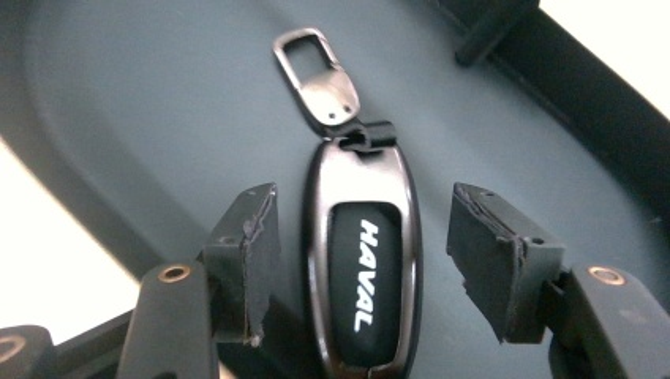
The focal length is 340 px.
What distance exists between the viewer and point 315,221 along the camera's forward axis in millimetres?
103

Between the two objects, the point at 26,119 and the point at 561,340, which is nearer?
the point at 561,340

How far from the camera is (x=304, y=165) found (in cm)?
13.2

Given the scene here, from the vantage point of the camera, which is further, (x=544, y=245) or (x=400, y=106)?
(x=400, y=106)

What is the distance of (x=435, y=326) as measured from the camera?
0.419 feet

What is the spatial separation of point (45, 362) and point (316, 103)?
4.31 inches

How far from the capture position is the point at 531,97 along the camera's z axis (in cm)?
14.4

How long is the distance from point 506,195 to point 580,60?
54mm

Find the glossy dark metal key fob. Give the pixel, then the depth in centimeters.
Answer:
[364, 269], 9.9 centimeters

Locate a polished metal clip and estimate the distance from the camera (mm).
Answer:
[316, 71], 139 mm

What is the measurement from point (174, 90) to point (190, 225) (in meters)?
0.05

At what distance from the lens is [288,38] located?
14.0 cm

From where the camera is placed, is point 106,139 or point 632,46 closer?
point 106,139

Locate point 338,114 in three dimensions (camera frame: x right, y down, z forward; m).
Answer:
(0.002, -0.030, 0.134)

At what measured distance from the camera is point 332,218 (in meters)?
0.10

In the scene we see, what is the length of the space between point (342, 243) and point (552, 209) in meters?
0.10

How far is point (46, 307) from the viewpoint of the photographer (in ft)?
0.39

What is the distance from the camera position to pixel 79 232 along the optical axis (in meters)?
0.12

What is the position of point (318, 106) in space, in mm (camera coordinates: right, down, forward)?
(-6, -33, 134)
